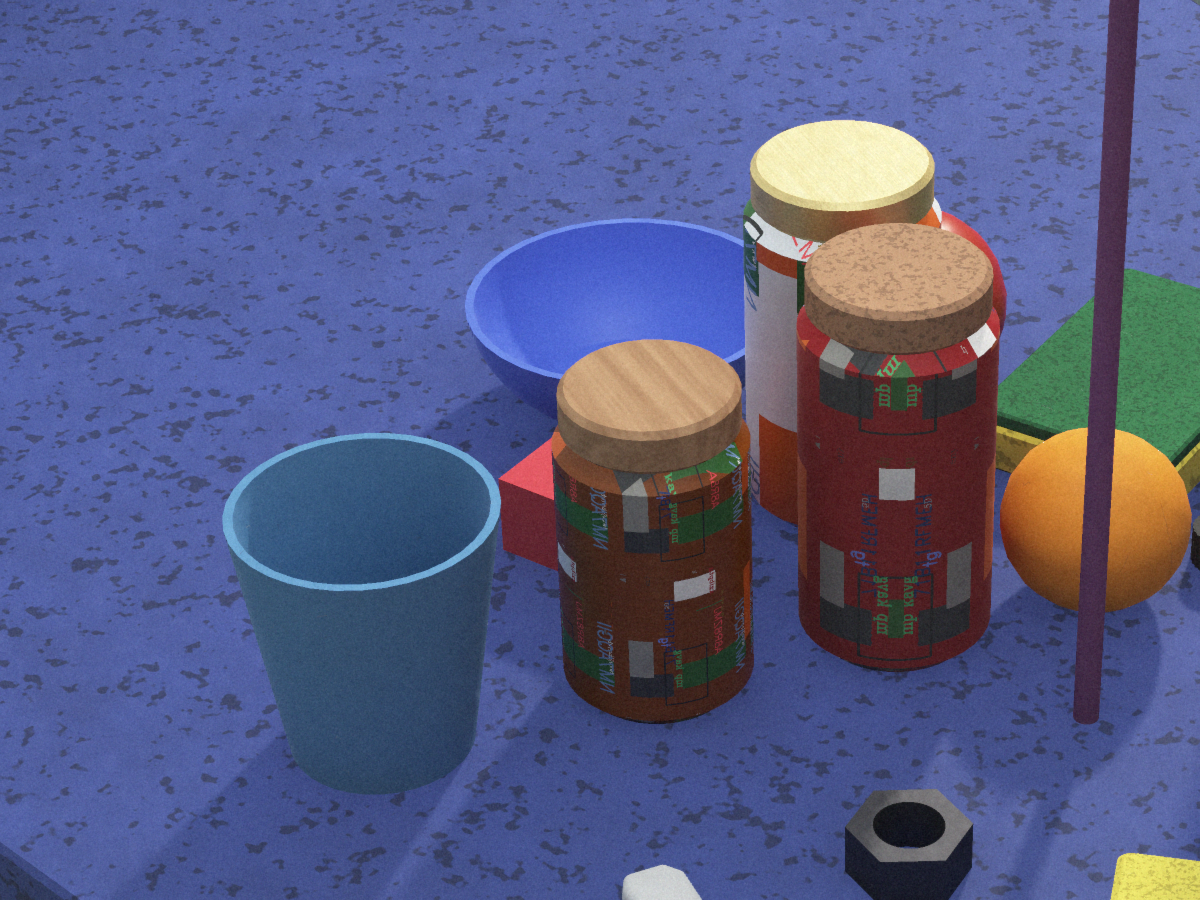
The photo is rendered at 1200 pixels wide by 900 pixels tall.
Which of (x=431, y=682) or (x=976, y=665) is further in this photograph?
(x=976, y=665)

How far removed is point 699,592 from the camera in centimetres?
99.7

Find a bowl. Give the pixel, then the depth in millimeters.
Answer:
[605,299], 1215 millimeters

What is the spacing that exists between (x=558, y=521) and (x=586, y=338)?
0.214 metres

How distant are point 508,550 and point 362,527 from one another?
3.68 inches

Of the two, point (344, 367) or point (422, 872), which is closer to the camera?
point (422, 872)

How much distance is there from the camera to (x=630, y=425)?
970 mm

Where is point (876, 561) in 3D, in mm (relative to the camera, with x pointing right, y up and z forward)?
(85, -34, 1016)

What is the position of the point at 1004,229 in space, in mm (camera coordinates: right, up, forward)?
(156, 85, 1277)

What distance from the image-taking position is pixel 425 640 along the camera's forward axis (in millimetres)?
968

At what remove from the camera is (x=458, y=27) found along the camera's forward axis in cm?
144.2

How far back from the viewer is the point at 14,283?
127.1 centimetres

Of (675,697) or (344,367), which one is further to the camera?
(344,367)

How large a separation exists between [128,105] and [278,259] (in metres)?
0.153

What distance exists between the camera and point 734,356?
113.2cm

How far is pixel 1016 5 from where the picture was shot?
56.65 inches

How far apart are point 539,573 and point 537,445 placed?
0.077 meters

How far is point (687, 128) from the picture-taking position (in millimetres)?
1356
